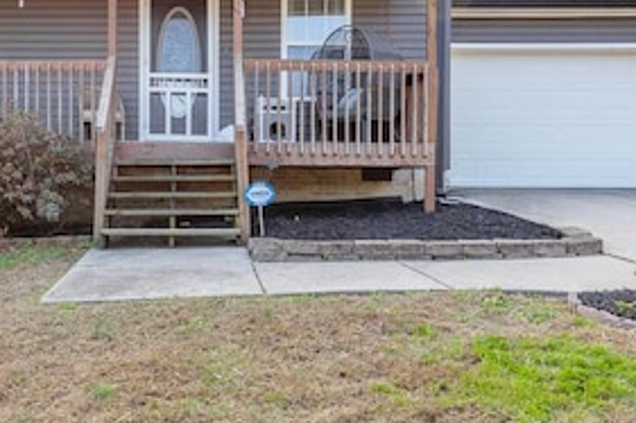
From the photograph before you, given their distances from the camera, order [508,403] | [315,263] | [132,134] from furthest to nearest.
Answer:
[132,134] → [315,263] → [508,403]

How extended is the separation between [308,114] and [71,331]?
467 centimetres

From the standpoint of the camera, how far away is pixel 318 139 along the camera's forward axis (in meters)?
7.59

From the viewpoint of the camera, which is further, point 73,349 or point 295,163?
point 295,163

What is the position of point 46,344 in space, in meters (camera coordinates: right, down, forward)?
(-1.47, 0.72, 3.28)

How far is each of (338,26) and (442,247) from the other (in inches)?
172

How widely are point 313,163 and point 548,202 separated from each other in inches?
137

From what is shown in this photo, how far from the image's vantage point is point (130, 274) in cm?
481

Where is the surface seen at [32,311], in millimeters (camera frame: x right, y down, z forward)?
(-1825, 637, 3839)

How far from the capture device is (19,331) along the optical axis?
3481 mm

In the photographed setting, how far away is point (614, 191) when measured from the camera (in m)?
10.4

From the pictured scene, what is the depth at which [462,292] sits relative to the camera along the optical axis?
4465mm

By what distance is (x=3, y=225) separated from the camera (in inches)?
239

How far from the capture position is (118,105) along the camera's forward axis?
25.2 ft

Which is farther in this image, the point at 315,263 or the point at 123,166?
the point at 123,166

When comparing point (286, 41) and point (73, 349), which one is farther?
point (286, 41)

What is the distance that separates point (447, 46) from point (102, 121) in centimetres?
472

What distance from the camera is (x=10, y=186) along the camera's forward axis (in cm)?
574

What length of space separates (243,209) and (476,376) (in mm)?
3545

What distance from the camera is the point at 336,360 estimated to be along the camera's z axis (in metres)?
3.21

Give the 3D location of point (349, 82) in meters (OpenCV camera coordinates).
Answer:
(0.32, -1.50, 7.31)

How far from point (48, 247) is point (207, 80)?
379cm

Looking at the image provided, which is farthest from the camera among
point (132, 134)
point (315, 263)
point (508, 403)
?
point (132, 134)
